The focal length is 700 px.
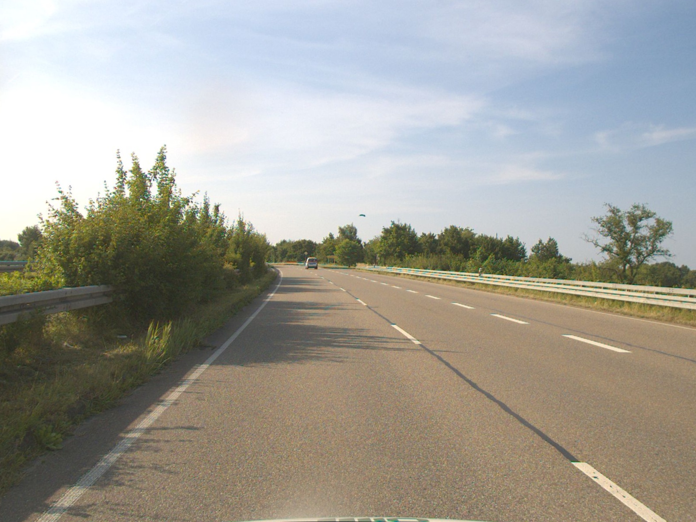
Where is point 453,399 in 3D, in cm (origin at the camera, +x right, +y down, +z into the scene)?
(122, 152, 812)

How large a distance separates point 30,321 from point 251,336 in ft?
21.7

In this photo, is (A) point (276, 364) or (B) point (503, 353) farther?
(B) point (503, 353)

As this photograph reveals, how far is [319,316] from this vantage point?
65.0ft

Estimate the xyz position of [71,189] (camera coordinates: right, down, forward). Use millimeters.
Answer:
(-4744, -1169, 11956)

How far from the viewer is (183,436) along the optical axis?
6208mm

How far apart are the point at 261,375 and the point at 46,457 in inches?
171

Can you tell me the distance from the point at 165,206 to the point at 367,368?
646 centimetres

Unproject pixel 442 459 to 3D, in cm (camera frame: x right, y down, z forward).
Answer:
(75, 150, 559)

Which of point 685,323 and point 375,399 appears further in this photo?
point 685,323

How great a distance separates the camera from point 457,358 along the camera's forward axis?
11.7 metres

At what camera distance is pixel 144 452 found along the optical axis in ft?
18.7

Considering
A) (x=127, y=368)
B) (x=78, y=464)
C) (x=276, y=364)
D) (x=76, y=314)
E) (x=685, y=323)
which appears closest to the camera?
(x=78, y=464)

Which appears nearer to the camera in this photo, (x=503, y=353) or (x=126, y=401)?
(x=126, y=401)

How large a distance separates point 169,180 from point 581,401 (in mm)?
10110

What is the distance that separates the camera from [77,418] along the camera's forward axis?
21.2ft

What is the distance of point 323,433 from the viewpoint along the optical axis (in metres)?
6.45

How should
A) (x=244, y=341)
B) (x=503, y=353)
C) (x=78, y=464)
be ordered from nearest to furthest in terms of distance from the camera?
(x=78, y=464) < (x=503, y=353) < (x=244, y=341)

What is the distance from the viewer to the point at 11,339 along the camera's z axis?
784 cm

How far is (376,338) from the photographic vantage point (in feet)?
47.7

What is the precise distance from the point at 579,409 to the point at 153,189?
9.64 m

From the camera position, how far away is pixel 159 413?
7.14 m

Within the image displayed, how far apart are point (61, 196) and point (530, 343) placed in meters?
9.67
